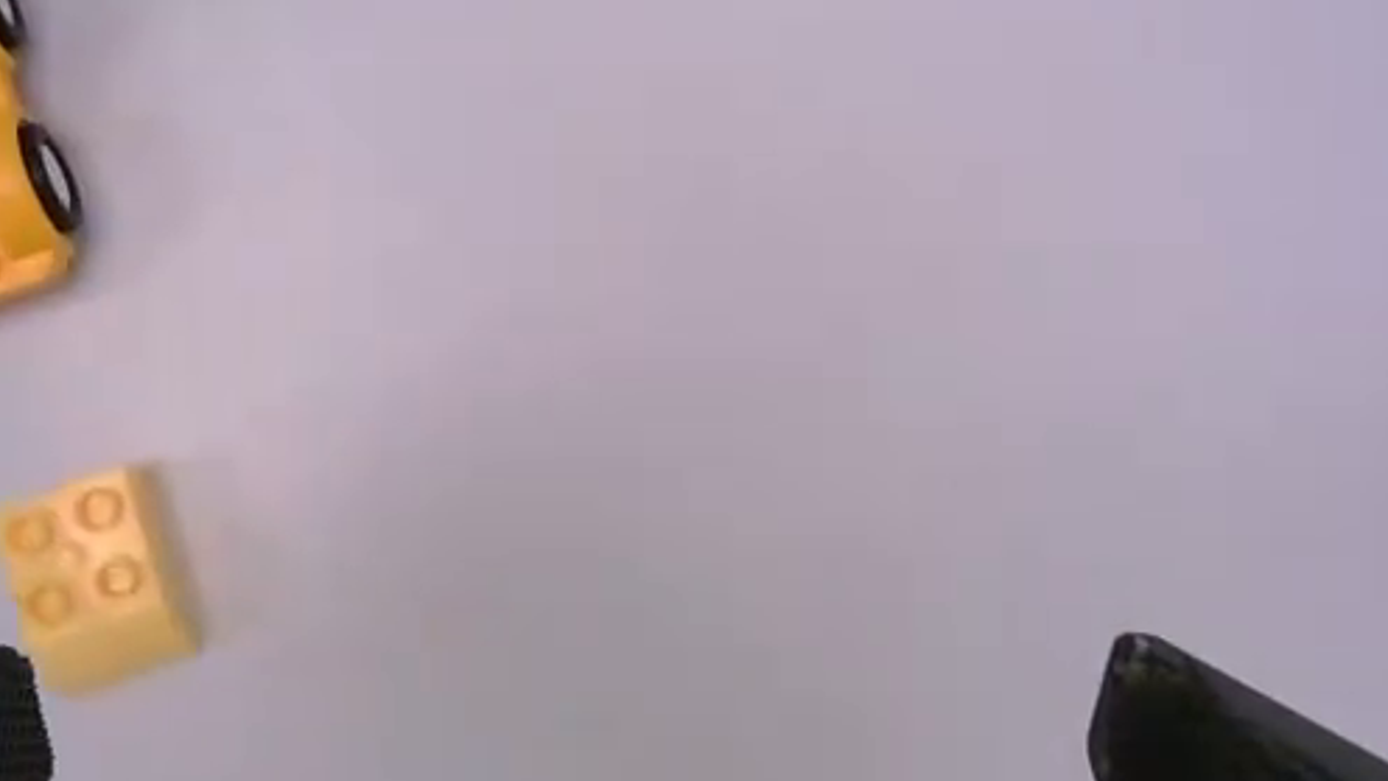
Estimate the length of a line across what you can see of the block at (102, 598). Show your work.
Physical span ≈ 4.7 cm
Edges: (70, 482), (125, 679)
Span in pixels = √((125 - 70)² + (679 - 482)²) = 205 px
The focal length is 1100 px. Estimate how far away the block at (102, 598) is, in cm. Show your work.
Distance = focal length · physical span / span in pixels = 1100 · 4.7 / 205 = 25.2 cm
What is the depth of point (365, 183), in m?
0.28
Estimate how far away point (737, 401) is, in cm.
28.4
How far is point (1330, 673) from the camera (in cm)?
29.6
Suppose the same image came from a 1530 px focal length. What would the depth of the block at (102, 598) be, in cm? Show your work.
Distance = focal length · physical span / span in pixels = 1530 · 4.7 / 205 = 35.1 cm
